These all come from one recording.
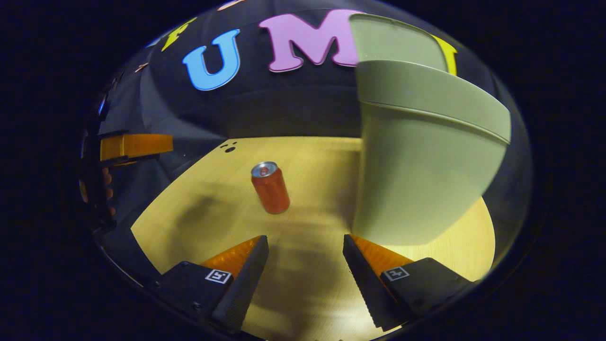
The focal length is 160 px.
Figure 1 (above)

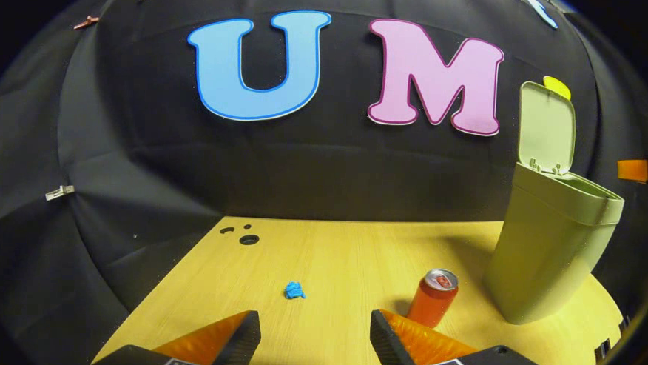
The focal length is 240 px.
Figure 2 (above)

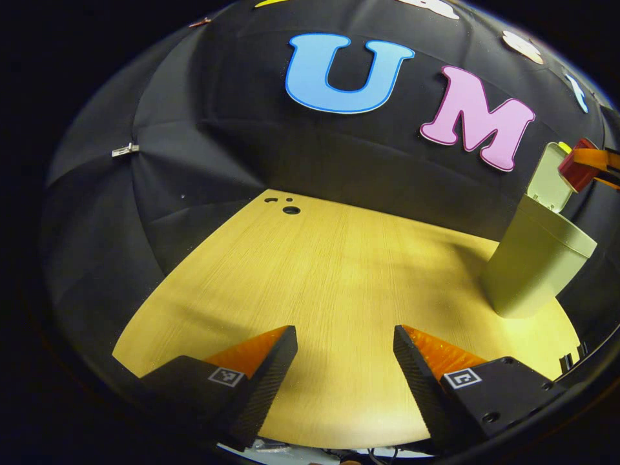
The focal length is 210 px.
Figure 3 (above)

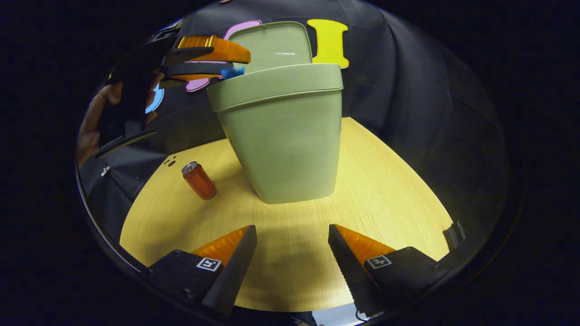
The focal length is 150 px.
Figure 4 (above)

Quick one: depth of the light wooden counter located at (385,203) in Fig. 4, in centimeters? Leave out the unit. 24.9
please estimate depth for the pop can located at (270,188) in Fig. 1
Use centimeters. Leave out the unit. 28.0
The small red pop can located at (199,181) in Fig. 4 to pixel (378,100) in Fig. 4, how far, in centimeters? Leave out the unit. 78.3
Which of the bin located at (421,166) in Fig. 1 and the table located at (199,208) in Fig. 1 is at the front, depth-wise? bin
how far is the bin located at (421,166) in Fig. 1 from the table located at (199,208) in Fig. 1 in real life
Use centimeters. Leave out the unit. 49.6
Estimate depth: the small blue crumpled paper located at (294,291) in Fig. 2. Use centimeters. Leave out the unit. 37.9
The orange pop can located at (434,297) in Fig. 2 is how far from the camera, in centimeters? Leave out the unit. 27.0
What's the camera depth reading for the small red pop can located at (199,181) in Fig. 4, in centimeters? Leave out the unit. 33.0
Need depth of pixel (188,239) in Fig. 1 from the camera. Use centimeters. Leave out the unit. 26.5
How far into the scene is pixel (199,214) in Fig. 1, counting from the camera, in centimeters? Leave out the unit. 33.8
